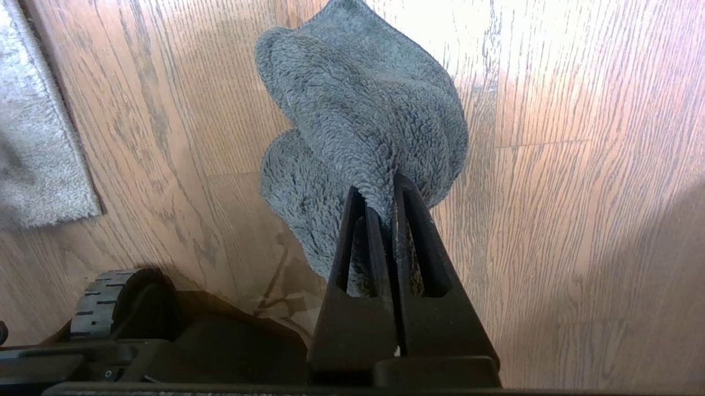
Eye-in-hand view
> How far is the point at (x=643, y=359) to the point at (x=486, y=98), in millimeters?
The segment joining the point at (x=643, y=359) and the point at (x=486, y=98) has a length of 556mm.
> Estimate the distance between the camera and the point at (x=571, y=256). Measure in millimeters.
The estimated depth of the point at (x=571, y=256) from the camera is 528mm.
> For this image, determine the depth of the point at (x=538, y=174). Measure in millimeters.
The camera is separated from the point at (x=538, y=174) by 478mm.
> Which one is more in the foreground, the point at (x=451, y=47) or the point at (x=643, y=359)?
Comparing the point at (x=451, y=47) and the point at (x=643, y=359), the smaller distance from the camera belongs to the point at (x=451, y=47).
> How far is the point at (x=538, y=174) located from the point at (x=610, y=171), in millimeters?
The distance from the point at (x=538, y=174) to the point at (x=610, y=171) is 96mm.
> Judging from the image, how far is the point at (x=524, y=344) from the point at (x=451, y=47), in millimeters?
The distance from the point at (x=524, y=344) to the point at (x=451, y=47) is 495mm.
